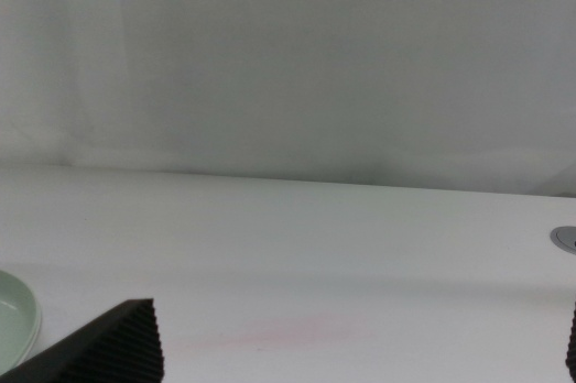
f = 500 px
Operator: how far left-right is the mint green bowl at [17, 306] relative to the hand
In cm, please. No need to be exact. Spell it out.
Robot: twenty-five centimetres to the left
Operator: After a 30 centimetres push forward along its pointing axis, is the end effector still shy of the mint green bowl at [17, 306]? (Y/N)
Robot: N
